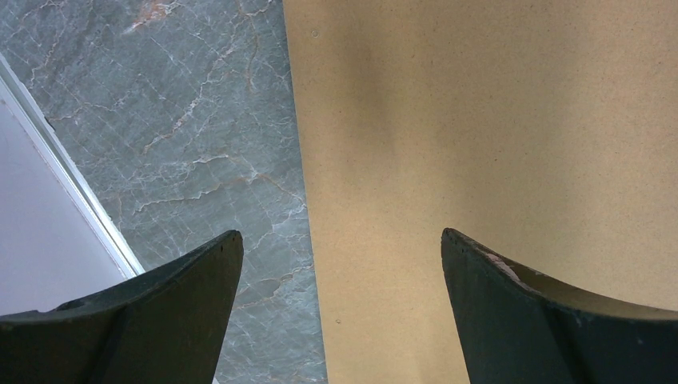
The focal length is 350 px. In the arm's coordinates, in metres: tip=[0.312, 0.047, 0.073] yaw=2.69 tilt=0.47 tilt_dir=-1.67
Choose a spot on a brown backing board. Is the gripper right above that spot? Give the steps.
Brown backing board: pixel (488, 108)
Where the gripper would land: (358, 181)
Gap right in the picture ~ 0.066 m
Gap up in the picture ~ 0.045 m
Picture right, in the arm's axes = (cos(yaw), sin(yaw)) = (cos(2.69), sin(2.69)) = (-0.900, 0.436)
Picture up, in the arm's axes = (-sin(yaw), cos(yaw)) = (-0.436, -0.900)
Move = gap right * picture right + gap up * picture up = 0.066 * (-0.900, 0.436) + 0.045 * (-0.436, -0.900) = (-0.079, -0.012) m
New position = tip + move = (0.312, 0.047) + (-0.079, -0.012) = (0.233, 0.035) m
Distance to move = sqrt((-0.079)**2 + (-0.012)**2) = 0.080 m
Lined up (within 0.02 m)? 0.080 >= 0.02, so no
